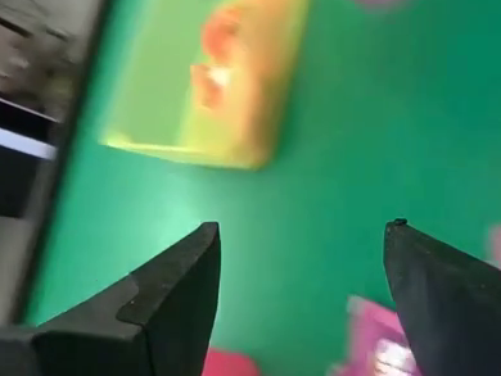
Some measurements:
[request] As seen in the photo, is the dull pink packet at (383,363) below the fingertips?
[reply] Yes.
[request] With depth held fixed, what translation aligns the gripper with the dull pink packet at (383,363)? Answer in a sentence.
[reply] Lining the jaws up with the dull pink packet at (383,363) requires a translation of 5 centimeters to the right and 10 centimeters down.
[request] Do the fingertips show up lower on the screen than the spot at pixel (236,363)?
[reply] No.
